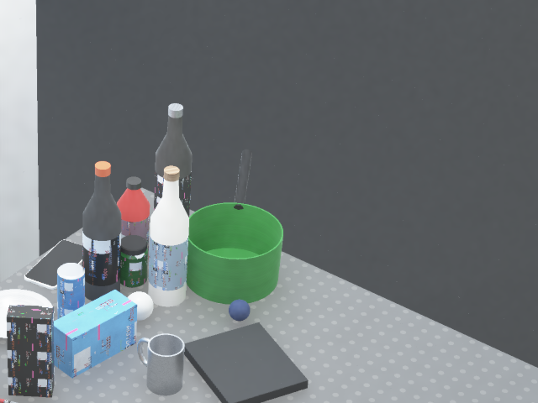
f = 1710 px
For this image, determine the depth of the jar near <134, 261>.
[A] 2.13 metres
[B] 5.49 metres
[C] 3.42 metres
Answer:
C
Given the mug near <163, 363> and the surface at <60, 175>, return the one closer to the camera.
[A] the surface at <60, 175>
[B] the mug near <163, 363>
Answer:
B
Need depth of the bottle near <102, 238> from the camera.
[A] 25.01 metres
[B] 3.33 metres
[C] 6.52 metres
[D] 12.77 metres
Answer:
B
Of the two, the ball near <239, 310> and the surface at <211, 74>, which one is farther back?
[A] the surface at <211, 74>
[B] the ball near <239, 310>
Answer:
A
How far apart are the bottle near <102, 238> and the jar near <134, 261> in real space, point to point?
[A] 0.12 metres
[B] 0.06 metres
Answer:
A
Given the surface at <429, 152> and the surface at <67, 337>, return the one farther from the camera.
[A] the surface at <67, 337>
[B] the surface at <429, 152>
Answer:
B
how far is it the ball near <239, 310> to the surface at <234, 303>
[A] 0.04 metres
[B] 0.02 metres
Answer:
B
